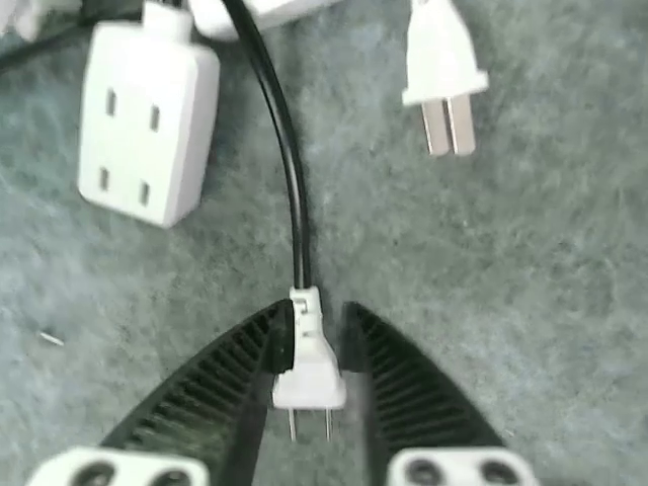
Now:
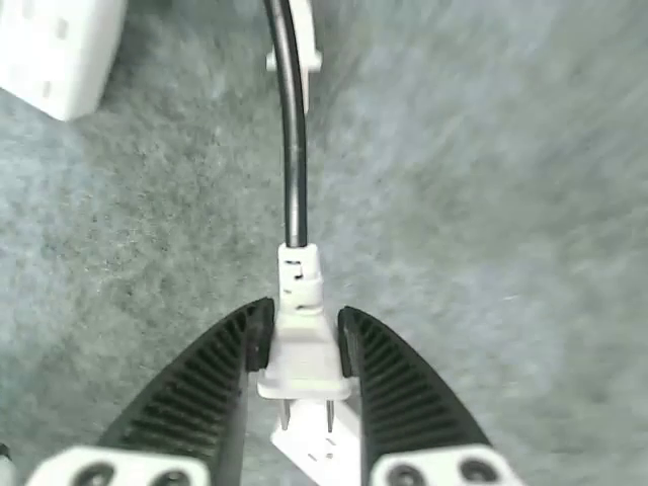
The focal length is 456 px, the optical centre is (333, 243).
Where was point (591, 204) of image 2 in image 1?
out of view
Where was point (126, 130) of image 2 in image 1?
[237, 219]
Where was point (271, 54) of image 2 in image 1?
[407, 88]
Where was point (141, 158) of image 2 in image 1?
[259, 248]
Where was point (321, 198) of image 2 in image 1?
[494, 255]
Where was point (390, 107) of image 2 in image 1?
[574, 118]
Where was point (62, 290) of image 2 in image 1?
hidden
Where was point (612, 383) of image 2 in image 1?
out of view
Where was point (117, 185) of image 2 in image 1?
[237, 286]
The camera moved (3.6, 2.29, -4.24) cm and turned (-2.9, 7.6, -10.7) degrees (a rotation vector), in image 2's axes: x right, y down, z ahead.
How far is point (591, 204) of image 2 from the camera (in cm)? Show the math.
Match in image 1: out of view, so can't triangulate
Depth by eye ≈ 19.5 cm
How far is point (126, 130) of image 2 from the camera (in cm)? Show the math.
Match in image 1: (237, 219)
Lens distortion: small
With the camera's turn undone = (237, 219) rotated by (2.9, -7.6, 10.7) degrees = (180, 171)
Shift in x = 180 − 126 = 54 px
Pixels from centre = 180 − 333 = -153 px
Depth = (focal length × move right − pixels from centre × move ahead) ÷ shift = (456 × 3.6 − (-153) × (-4.24)) ÷ 54 = (1641.6 − 648.72) ÷ 54 = 992.88 ÷ 54 = 18.4 cm
